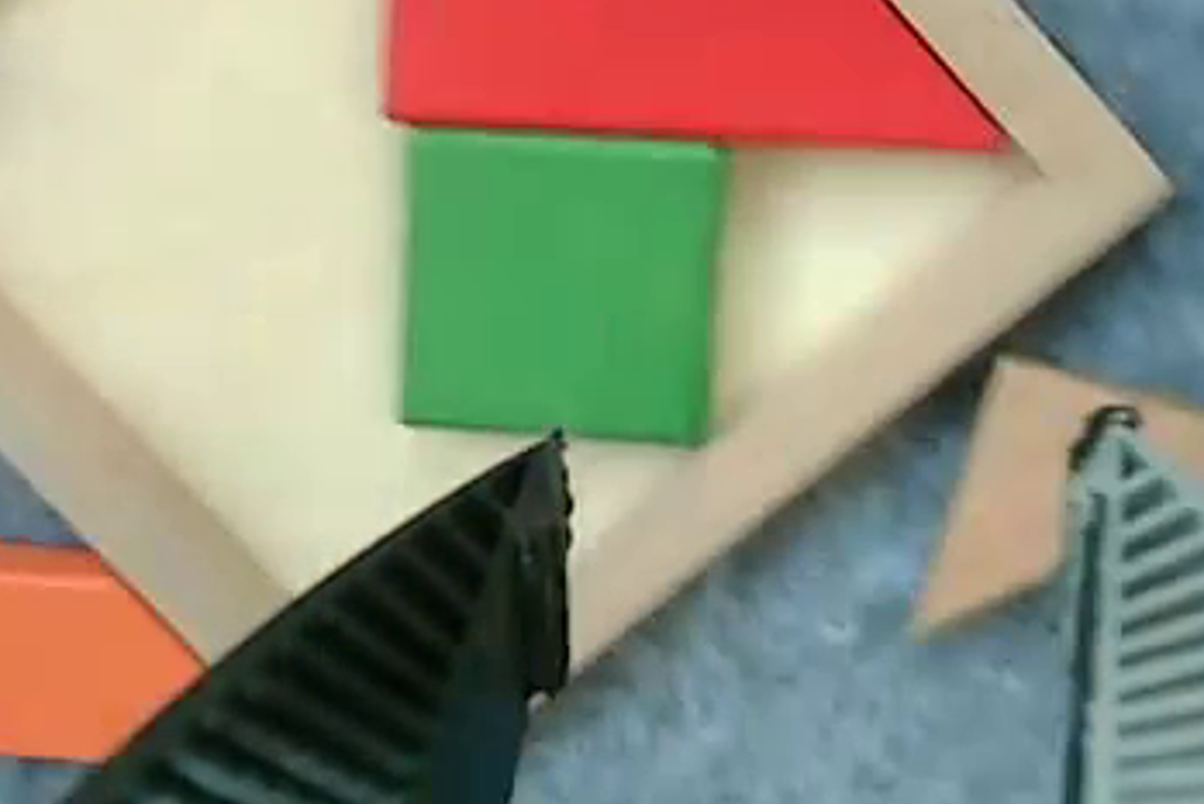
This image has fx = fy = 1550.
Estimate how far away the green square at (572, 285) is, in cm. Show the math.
Real size: about 3.6 cm
Edge pixels: (403, 273), (716, 296)
Size in pixels = sqrt((716 - 403)^2 + (296 - 273)^2) = 314 px
Distance from the camera = focal length * real size / size in pixels = 1550 * 3.6 / 314 = 17.8 cm
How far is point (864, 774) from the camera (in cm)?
19.2
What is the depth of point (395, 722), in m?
0.096
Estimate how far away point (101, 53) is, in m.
0.184
